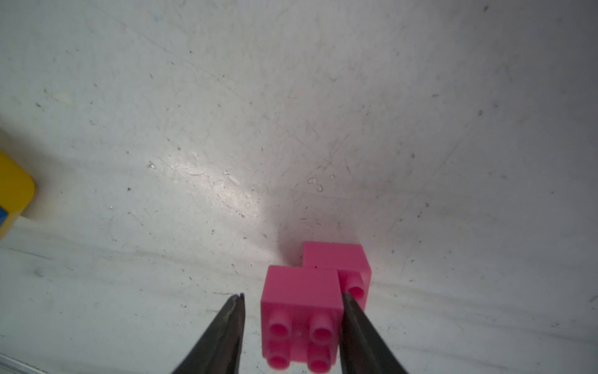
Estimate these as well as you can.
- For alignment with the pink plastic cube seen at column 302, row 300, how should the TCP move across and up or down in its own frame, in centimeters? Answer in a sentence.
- To face the pink plastic cube seen at column 302, row 300 head-on, the hand should translate 0.4 centimeters to the right and 1.6 centimeters up.
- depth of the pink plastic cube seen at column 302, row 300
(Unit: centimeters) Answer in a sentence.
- In this image, the depth of the pink plastic cube seen at column 302, row 300 is roughly 8.0 centimeters.
